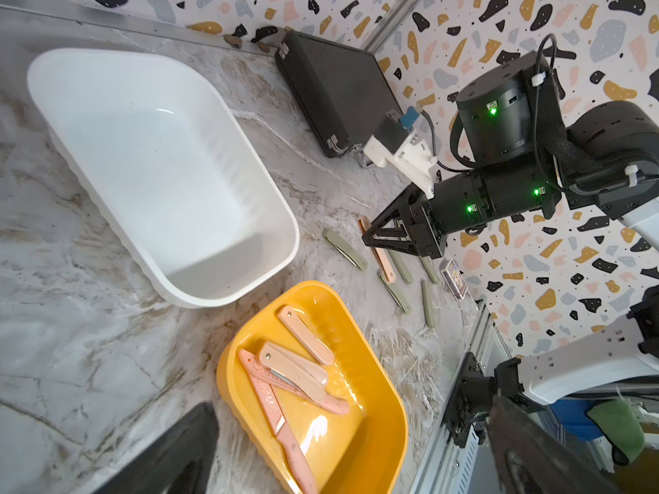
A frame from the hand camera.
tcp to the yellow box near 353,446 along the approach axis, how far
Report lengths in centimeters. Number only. 15.7
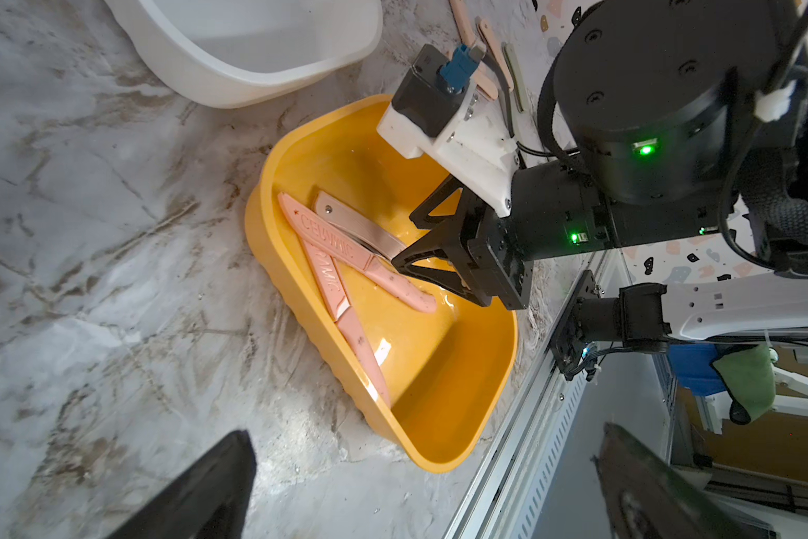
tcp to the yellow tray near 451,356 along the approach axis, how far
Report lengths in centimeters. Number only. 19.3
